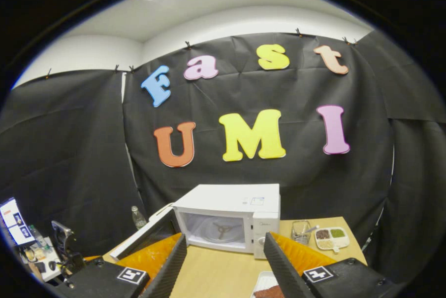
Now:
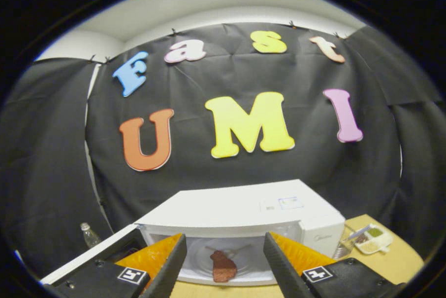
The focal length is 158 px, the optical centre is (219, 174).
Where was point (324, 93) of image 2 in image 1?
[318, 109]
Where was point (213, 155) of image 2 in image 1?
[224, 159]
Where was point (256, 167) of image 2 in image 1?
[256, 169]
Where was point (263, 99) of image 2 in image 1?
[264, 116]
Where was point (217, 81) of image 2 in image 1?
[228, 99]
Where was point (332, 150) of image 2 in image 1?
[317, 160]
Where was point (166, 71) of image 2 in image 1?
[186, 87]
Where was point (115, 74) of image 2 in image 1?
[143, 85]
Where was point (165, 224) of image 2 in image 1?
[189, 207]
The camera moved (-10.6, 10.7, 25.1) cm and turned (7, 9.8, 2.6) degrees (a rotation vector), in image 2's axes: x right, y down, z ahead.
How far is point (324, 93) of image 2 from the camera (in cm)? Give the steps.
Match in image 1: (318, 109)
Lens distortion: too large to triangulate
Estimated depth ≈ 53.0 cm
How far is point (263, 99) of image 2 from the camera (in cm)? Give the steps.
Match in image 1: (264, 116)
Lens distortion: too large to triangulate
Estimated depth ≈ 61.7 cm
